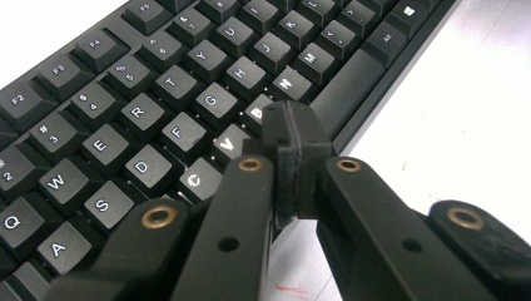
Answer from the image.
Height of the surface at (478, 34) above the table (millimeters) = 0
